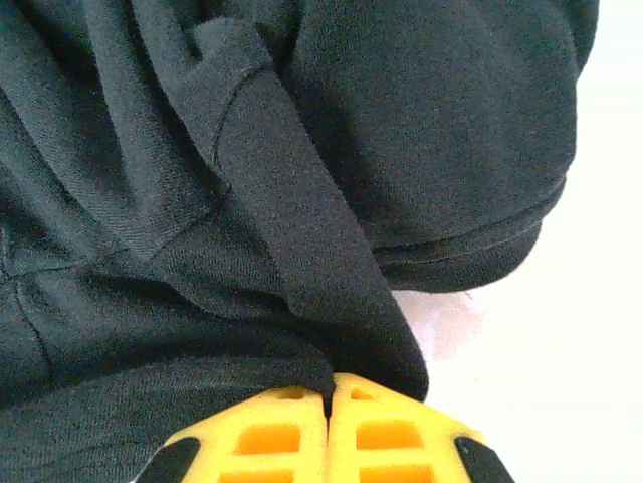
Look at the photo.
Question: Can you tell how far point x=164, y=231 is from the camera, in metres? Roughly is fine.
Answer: 0.09m.

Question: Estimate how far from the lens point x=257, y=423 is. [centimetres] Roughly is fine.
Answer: 7cm.

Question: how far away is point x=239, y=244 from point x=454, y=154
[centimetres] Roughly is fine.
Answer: 5cm.

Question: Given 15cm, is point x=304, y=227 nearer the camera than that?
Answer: Yes.

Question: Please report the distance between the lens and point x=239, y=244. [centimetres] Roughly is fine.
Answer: 9cm.

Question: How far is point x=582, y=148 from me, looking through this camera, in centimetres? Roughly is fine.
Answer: 15cm.

